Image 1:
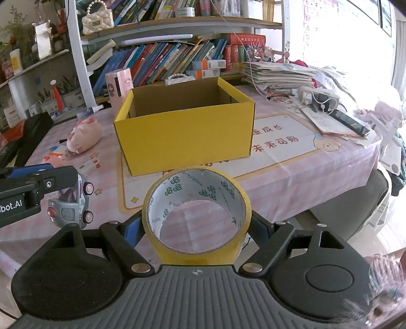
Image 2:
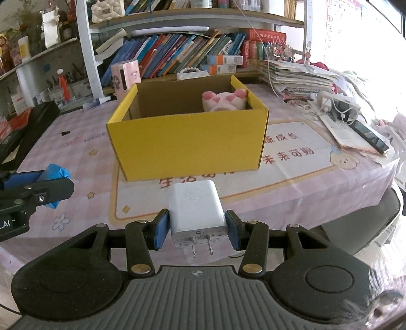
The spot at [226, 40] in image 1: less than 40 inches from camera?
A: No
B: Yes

B

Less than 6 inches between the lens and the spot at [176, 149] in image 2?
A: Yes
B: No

B

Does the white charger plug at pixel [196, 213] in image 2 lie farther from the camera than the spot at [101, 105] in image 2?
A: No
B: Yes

A

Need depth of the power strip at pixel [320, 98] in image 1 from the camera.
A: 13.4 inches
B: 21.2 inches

B

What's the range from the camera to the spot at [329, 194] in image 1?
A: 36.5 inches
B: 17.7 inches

B

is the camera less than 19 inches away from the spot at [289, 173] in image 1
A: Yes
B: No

A

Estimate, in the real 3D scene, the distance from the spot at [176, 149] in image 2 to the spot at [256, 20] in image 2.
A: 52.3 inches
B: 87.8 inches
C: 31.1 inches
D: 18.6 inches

C

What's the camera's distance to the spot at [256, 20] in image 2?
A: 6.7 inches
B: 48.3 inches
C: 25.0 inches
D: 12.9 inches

C

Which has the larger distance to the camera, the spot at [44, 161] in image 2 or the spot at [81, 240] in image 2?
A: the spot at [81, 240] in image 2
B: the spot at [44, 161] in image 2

B

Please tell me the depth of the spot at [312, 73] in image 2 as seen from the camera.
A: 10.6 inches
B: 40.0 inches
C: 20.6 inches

C

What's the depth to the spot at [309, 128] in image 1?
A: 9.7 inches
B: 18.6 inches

B

